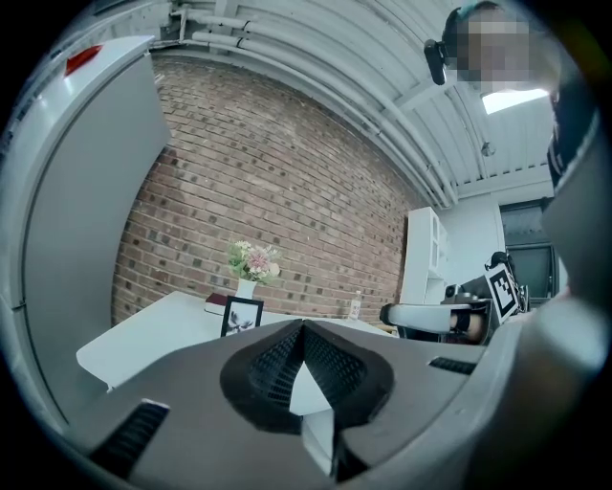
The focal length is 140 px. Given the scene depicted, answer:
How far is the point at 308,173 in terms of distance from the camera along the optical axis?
959mm

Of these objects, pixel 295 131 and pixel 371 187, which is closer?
pixel 295 131

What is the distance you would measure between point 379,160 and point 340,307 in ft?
5.125

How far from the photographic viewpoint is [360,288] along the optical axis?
1096mm

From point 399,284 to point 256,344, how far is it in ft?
5.584

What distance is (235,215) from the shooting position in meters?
0.736

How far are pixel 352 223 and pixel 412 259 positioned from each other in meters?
0.797

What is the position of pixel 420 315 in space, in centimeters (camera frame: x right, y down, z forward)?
(12.5, 8.0, 12.4)

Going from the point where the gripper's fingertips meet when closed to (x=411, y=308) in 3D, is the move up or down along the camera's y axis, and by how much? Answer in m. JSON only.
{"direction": "down", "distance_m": 0.020}

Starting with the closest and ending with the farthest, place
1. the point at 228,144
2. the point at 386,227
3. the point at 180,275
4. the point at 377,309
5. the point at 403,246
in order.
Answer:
the point at 180,275 → the point at 228,144 → the point at 377,309 → the point at 386,227 → the point at 403,246

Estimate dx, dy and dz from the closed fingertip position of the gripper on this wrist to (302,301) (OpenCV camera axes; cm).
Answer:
(-3.3, 32.2, 76.2)

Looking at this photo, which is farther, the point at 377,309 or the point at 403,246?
the point at 403,246

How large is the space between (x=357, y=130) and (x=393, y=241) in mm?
1256

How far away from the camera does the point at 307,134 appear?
985mm

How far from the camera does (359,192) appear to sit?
3.844ft

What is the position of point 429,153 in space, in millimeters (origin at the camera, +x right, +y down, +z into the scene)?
(1405, -1017, 1185)

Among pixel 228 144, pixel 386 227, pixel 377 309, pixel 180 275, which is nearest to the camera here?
pixel 180 275

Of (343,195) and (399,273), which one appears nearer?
(343,195)

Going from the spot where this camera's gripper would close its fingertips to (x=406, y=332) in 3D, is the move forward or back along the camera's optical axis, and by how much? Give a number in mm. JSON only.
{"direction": "forward", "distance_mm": 34}

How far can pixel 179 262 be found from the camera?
590 mm

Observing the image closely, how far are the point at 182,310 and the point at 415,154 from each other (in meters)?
2.345

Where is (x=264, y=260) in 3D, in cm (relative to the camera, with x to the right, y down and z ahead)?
(-12.2, 5.2, 40.4)

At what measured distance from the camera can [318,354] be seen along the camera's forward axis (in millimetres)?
79

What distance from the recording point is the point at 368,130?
1351 mm

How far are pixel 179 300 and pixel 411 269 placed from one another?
178.0 cm

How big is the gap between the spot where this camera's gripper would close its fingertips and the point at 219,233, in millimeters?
755

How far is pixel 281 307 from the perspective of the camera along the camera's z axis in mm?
809
